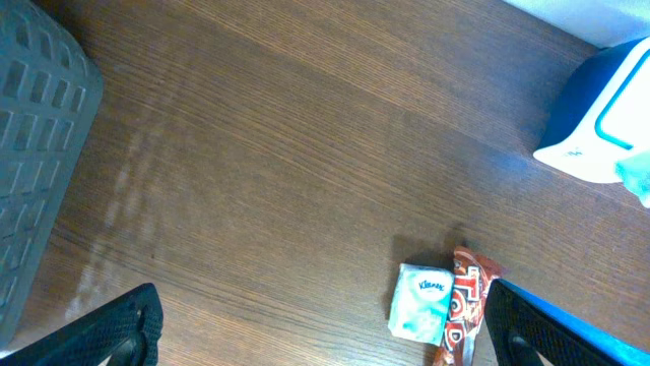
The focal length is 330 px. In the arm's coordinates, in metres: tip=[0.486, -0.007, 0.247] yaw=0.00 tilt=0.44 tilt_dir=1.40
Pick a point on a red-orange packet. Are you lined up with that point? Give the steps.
Red-orange packet: at (477, 269)
Spot straight below the gripper: (306, 211)
Error right in the picture ≈ 0.174 m
Error up in the picture ≈ -0.057 m
Picture right, in the arm's axes = (cos(yaw), sin(yaw)) = (cos(0.00), sin(0.00)) = (1.000, 0.000)
Picture up, in the arm's axes = (-sin(yaw), cos(yaw)) = (0.000, 1.000)
Move = error right × picture right + error up × picture up = 0.174 × (1.000, 0.000) + (-0.057) × (0.000, 1.000) = (0.174, -0.057) m
New position = tip + move = (0.486, -0.007) + (0.174, -0.057) = (0.660, -0.064) m
Length of the move = √(0.174² + (-0.057)²) = 0.183 m
Lined up (within 0.02 m)? 0.183 ≥ 0.02, so no
